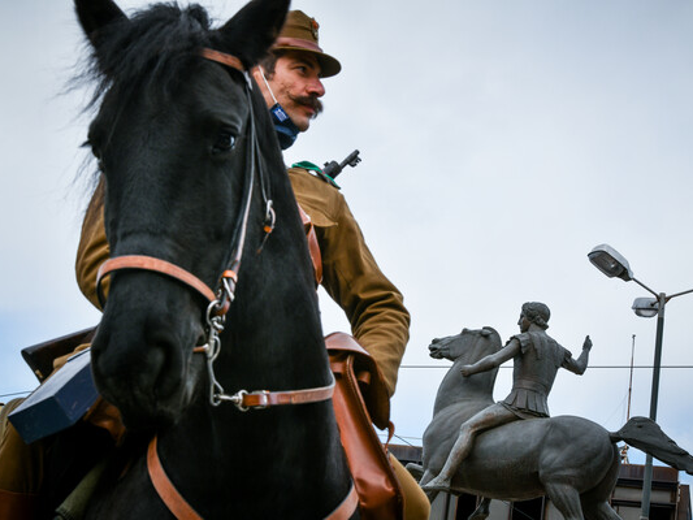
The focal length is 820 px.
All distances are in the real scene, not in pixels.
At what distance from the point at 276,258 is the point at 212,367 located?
369 millimetres

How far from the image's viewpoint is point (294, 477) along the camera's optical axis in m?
2.16

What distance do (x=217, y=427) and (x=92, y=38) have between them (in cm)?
112

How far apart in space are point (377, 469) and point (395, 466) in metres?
0.29

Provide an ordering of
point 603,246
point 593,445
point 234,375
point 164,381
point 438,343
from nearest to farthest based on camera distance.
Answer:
point 164,381, point 234,375, point 593,445, point 438,343, point 603,246

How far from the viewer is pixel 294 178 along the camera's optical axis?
3.37 metres

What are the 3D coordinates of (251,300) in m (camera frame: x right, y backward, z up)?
(-0.24, -2.06, -0.10)

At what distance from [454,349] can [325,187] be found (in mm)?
9459

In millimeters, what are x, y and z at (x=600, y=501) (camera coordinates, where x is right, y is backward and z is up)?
(3338, -10730, -3177)

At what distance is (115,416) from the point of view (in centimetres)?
234

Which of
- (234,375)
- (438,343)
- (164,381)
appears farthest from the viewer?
(438,343)

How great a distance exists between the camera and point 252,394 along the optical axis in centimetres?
203

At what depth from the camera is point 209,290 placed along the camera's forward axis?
5.88 feet

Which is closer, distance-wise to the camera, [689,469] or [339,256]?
[339,256]

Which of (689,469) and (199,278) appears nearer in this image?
(199,278)

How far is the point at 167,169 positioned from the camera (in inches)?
72.0

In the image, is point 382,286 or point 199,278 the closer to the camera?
point 199,278

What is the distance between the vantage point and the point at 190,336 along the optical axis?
1734 millimetres

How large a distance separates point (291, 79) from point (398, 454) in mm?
17822

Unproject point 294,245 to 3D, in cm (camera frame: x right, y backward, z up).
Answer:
(-14, -225, 4)

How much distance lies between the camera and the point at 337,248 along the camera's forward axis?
3.30m

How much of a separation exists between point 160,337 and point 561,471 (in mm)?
9371

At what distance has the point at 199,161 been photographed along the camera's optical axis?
1.88m
